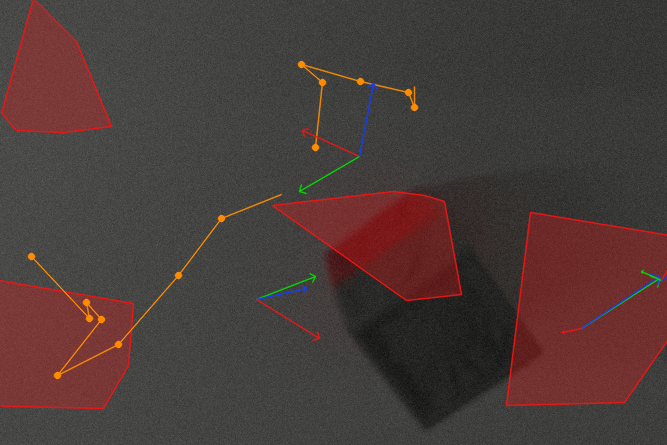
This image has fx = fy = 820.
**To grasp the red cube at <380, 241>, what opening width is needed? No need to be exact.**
~5 centimetres

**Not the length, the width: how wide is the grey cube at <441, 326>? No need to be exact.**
~5 centimetres

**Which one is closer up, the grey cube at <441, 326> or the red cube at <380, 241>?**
the grey cube

